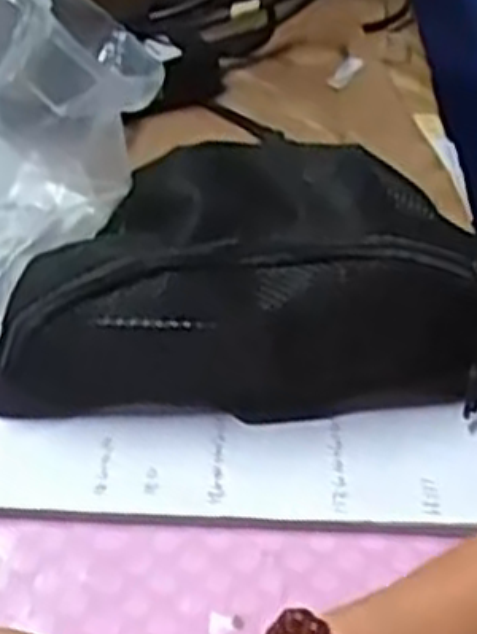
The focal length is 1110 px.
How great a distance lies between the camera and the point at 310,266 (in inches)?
21.01

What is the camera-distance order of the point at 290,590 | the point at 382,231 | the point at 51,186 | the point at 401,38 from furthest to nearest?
1. the point at 401,38
2. the point at 51,186
3. the point at 382,231
4. the point at 290,590

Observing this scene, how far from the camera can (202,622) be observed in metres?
0.47

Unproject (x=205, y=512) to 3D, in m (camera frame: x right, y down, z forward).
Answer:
(-0.015, 0.092, 0.520)

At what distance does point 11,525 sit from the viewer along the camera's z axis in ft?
1.68

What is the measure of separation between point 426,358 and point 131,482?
0.510 ft

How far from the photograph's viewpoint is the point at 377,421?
56.0 centimetres

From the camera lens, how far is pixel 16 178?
656mm

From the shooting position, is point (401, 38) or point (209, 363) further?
point (401, 38)

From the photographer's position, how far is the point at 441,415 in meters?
0.56

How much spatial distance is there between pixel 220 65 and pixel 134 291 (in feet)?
1.26

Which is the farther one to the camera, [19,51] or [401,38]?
[401,38]

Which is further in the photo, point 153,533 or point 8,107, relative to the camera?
point 8,107

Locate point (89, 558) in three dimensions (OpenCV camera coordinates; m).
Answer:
(-0.068, 0.110, 0.503)

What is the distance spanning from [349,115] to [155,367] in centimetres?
34.3

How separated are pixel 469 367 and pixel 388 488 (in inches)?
2.95

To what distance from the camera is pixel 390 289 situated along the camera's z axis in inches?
20.99

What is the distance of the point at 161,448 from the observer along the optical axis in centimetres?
54.9

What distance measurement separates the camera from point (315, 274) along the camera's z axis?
532 mm

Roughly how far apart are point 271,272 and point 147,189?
0.408 ft

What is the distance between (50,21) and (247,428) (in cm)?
22.8

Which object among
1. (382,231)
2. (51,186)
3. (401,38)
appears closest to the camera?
(382,231)

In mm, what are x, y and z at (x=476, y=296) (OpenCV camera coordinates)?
(117, -10, 548)
